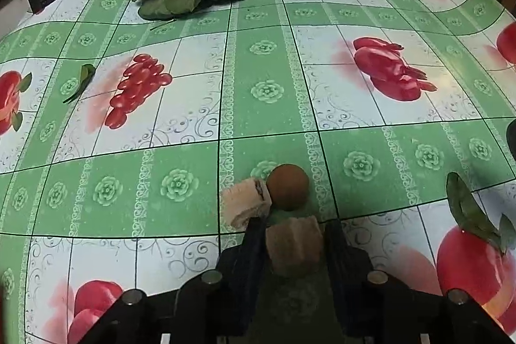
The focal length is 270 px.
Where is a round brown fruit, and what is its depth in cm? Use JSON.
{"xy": [288, 187], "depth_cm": 12.0}
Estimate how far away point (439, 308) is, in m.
0.067
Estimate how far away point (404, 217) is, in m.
0.132
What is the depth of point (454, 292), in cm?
6.7
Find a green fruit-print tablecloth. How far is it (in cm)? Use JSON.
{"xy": [267, 92], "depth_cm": 18.0}
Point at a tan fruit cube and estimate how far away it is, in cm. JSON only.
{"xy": [293, 254], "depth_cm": 10.3}
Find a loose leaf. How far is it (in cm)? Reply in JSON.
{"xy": [80, 81], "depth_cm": 19.0}
